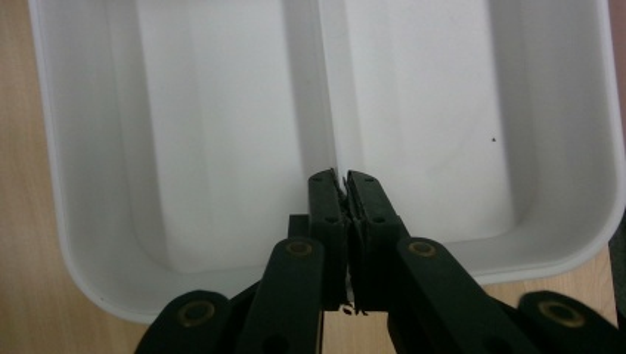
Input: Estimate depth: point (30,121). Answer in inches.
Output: Around 10 inches.
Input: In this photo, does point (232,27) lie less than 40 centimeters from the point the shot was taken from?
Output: Yes.
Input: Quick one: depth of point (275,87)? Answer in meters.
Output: Somewhere near 0.18 meters.
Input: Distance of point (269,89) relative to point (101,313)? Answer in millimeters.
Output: Around 225 millimeters.
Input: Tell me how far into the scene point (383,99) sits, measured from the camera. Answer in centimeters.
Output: I'd estimate 18 centimeters.
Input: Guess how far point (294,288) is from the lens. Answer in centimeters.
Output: 6 centimeters, roughly.
